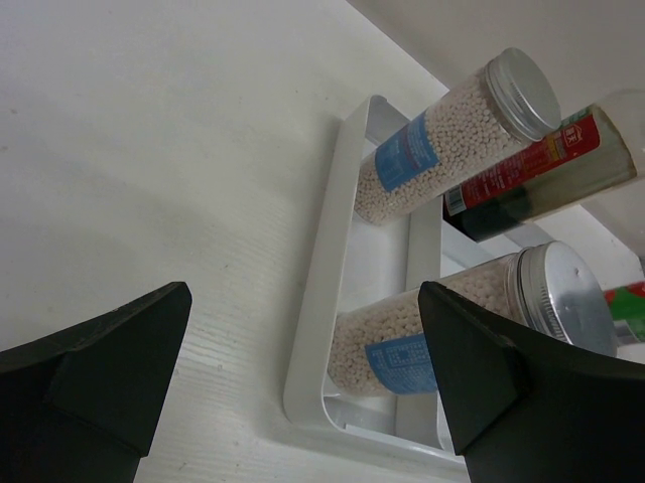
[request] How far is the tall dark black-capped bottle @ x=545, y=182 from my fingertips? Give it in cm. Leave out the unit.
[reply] 24.8
